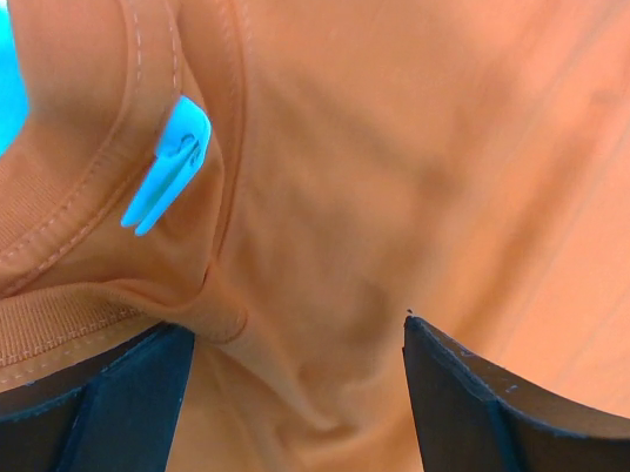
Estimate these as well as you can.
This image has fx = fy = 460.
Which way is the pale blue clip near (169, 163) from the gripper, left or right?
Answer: left
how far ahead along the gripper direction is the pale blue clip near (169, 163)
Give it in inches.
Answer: 0.6 in
